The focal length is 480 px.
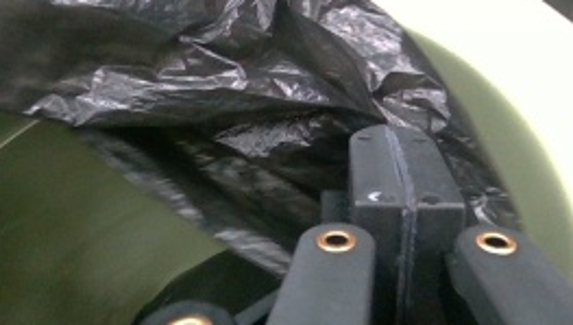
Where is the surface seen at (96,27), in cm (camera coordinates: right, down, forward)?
(-4.2, -3.0, 10.9)

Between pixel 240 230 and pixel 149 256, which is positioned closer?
pixel 240 230

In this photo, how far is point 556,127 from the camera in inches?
15.88

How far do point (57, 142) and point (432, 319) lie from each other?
17.7cm

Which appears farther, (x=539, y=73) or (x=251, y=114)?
(x=539, y=73)

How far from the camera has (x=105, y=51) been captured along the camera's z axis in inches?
4.51

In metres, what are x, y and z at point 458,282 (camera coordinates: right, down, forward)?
(0.027, 0.019, 0.073)

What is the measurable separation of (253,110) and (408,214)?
63 millimetres

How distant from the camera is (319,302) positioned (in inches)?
2.47

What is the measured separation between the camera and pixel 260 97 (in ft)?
0.412

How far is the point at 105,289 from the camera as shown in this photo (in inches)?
9.26

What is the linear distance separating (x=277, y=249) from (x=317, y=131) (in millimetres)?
38

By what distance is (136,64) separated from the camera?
0.119 m

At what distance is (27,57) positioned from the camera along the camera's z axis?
0.110 metres

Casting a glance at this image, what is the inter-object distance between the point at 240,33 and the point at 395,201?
0.221 ft

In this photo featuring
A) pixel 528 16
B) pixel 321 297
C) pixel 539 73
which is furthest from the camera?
pixel 528 16

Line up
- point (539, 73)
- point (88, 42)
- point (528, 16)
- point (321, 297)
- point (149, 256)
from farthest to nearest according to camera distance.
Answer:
point (528, 16) > point (539, 73) > point (149, 256) > point (88, 42) > point (321, 297)

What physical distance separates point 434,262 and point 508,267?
0.057 ft

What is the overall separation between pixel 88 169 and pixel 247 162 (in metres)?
0.107

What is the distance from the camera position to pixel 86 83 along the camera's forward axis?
0.116 m

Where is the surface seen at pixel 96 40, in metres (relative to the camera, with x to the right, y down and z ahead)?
(-0.043, -0.028, 0.112)

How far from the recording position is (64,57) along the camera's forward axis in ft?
0.369
